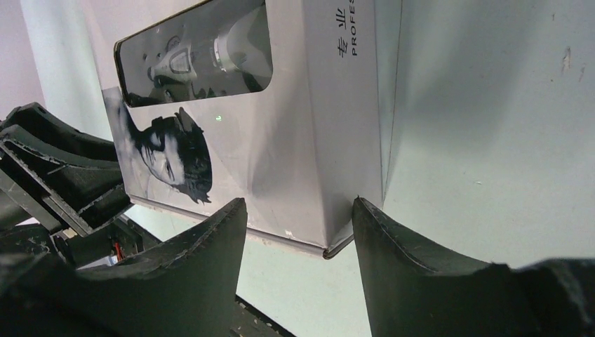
Input: Between the spot at x=154, y=29 and the spot at x=311, y=237, which is at greater depth?
Output: The spot at x=154, y=29.
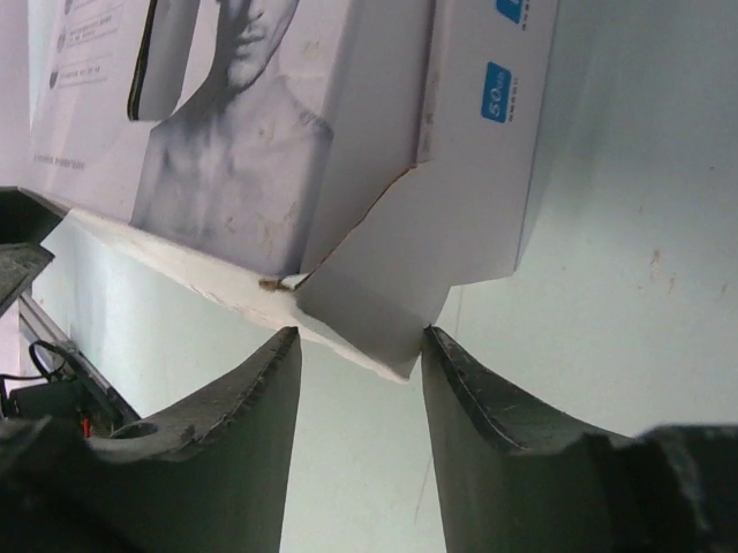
Input: Between the spot at x=626, y=127 and the spot at x=379, y=312, which is at greater depth?
Output: The spot at x=626, y=127.
